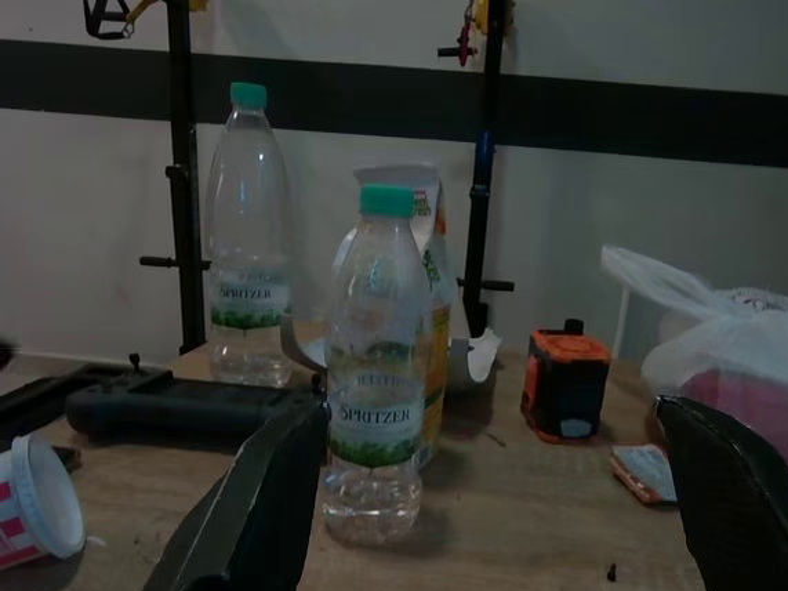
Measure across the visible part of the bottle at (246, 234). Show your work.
Actual span ≈ 6.8 cm
Edges: (210, 235), (288, 234)
Span in pixels = √((288 − 210)² + (235 − 234)²) = 78 px
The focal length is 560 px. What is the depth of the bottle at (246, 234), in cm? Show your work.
Depth = focal length × actual span ÷ span in pixels = 560 × 6.8 ÷ 78 = 48.8 cm
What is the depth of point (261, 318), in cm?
52.2
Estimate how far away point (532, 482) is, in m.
0.434
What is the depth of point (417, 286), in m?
0.321
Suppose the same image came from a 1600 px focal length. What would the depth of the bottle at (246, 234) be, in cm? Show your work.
Depth = focal length × actual span ÷ span in pixels = 1600 × 6.8 ÷ 78 = 139.5 cm
